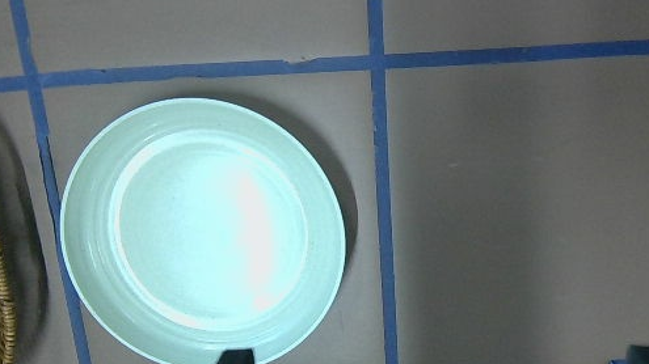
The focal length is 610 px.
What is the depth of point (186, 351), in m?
0.456
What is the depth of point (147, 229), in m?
0.442
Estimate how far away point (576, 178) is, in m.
0.436
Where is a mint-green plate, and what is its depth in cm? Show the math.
Position in the image: (205, 238)
Edges: (63, 253), (340, 214)
Size in the image = √((340 - 63)² + (253 - 214)²) = 280 px
Actual size ≈ 19.6 cm
Distance from the camera = focal length × actual size / size in the image = 610 × 19.6 / 280 = 42.7 cm
